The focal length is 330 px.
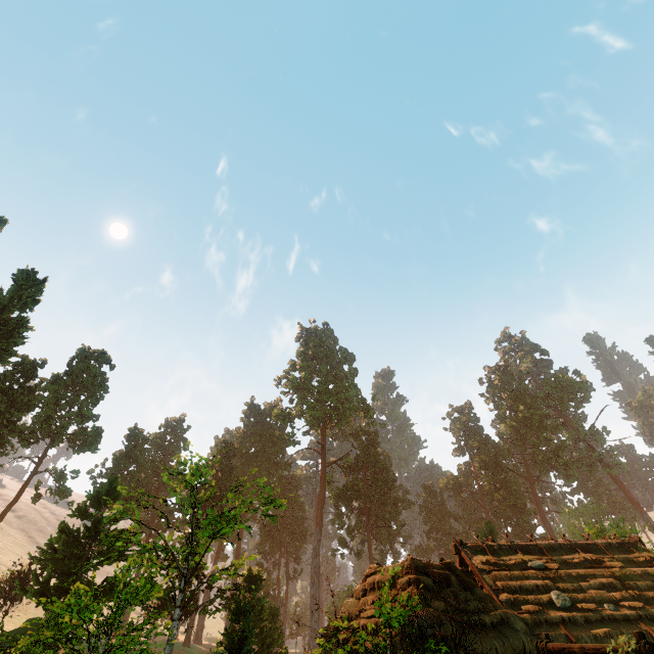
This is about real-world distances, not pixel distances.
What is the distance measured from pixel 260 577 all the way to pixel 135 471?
29462 mm

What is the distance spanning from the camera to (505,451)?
57.5m

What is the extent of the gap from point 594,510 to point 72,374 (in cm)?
7721

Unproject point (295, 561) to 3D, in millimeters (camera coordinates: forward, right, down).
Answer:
(53625, -5111, 38459)

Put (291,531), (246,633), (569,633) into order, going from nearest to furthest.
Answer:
(569,633) < (246,633) < (291,531)

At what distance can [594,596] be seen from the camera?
16953 millimetres

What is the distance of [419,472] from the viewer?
78.5m

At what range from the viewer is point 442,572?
15.0 metres

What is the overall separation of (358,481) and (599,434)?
134 ft

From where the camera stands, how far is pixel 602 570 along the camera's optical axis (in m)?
18.7

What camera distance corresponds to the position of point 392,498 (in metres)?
58.1

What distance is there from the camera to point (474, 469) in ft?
196

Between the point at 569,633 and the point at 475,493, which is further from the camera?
the point at 475,493

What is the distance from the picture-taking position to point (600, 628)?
15188 millimetres

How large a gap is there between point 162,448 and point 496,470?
56.1 m

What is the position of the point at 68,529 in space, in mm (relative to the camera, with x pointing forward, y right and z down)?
(24750, -19529, 15353)

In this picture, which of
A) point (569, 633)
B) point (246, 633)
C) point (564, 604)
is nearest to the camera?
point (569, 633)

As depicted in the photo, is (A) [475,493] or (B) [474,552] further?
(A) [475,493]

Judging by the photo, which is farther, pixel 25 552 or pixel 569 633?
pixel 25 552

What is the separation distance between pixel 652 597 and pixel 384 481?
116 feet

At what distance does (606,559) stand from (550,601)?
20.6 feet

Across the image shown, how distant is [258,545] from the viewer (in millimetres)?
55250

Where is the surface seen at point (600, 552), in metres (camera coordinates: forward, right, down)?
(20.47, 17.11, 14.10)
